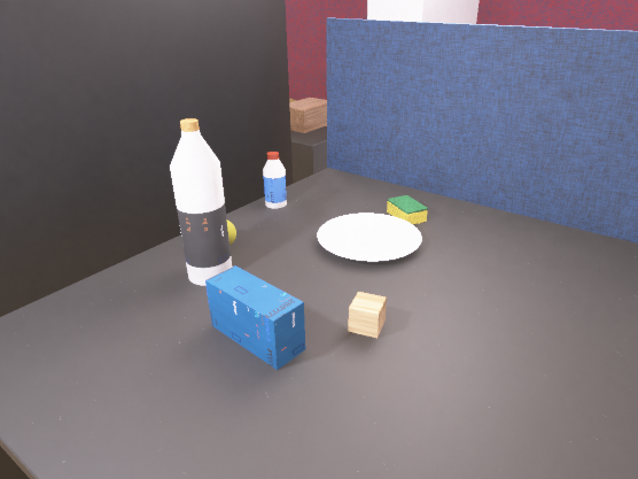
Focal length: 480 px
(1) the bottle near x=274, y=182 vs the box near x=257, y=316, which is further away
Solution: the bottle
(2) From where the camera stands, is the sponge near x=407, y=209 or the block near x=367, y=314 closer?
Solution: the block
(3) Need depth of point x=372, y=222 from the camera.
Solution: roughly 1164 mm
(4) How far does point x=347, y=234 lie from the point of view of this shot?
Solution: roughly 1120 mm
(5) I'd like to know which is nearer the camera: point x=511, y=357 or point x=86, y=317.
Solution: point x=511, y=357
(6) Estimate the extra distance from the camera to point x=398, y=44 compared with point x=197, y=174.
Solution: roughly 412 mm
(7) Depth reading at point x=345, y=253?
Solution: roughly 1029 mm
